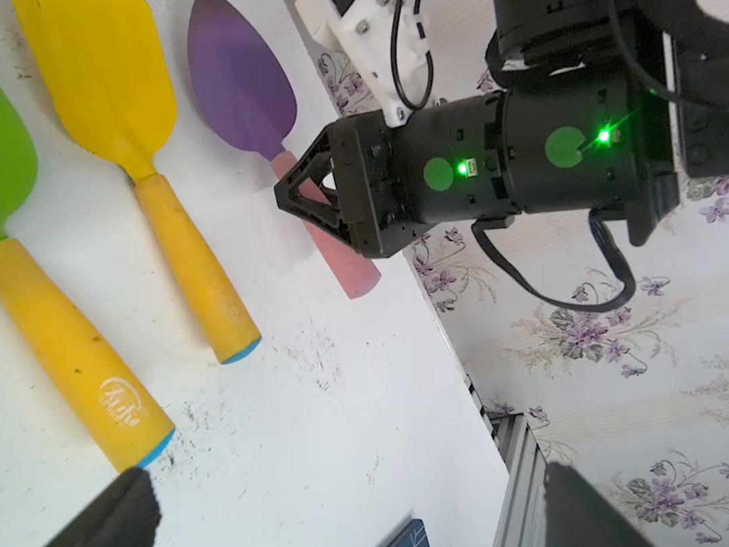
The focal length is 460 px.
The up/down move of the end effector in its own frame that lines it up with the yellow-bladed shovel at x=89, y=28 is 68 mm up.
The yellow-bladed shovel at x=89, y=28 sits 257 mm from the gripper's fingertips.
